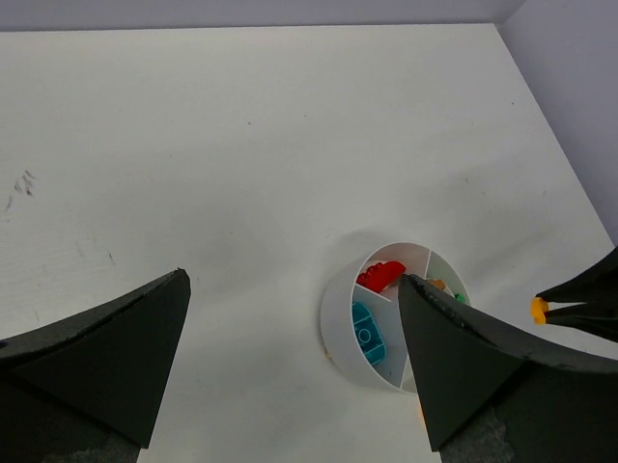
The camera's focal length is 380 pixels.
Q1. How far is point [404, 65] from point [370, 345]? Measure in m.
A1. about 0.471 metres

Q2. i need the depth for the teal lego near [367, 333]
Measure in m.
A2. about 0.373 metres

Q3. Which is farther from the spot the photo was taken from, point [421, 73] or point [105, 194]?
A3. point [421, 73]

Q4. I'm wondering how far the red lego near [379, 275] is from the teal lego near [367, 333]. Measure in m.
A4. about 0.065 metres

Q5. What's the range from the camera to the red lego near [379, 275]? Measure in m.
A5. about 0.406 metres

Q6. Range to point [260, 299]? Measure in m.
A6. about 0.410 metres

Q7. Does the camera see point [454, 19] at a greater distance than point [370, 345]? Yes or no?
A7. yes

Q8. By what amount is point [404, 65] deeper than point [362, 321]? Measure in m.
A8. about 0.244 metres

